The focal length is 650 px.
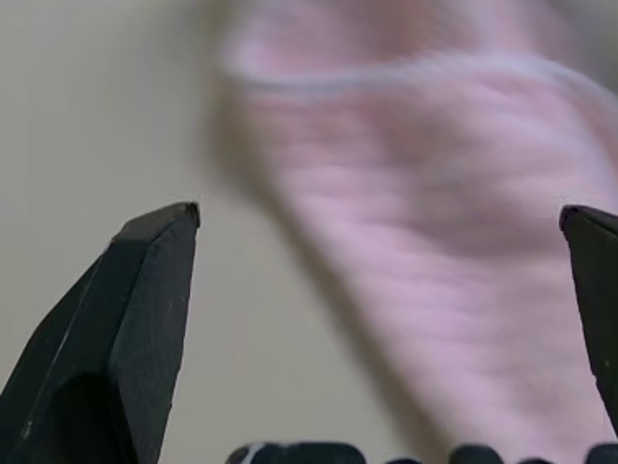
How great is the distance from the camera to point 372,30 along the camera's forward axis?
0.318m

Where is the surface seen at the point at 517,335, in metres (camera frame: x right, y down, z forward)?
(0.075, 0.037, 0.231)

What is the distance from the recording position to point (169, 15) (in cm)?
35.1

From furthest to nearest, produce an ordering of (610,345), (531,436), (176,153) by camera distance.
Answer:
(176,153)
(531,436)
(610,345)

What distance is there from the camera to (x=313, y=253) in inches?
10.07

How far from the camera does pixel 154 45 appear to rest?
341mm

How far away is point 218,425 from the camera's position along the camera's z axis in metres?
0.236

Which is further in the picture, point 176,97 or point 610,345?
point 176,97

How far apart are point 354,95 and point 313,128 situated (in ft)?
0.082

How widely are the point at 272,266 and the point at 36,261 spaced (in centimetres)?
10.5

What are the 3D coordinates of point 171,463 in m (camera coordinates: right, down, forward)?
(-0.048, 0.080, 0.233)

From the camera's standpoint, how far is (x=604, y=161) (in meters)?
0.262

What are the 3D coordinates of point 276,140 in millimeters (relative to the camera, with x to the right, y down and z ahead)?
(-15, -42, 291)

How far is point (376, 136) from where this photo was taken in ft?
0.914

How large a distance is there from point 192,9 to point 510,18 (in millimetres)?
169

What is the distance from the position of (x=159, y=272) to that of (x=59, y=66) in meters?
0.277

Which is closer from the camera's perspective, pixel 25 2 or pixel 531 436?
pixel 531 436

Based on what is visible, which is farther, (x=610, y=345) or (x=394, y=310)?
(x=394, y=310)

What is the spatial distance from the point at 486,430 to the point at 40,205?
0.214m

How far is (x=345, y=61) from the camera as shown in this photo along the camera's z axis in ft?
1.009

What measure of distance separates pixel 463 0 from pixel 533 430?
8.30 inches

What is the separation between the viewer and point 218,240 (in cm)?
27.3

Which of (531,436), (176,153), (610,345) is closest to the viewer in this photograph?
(610,345)
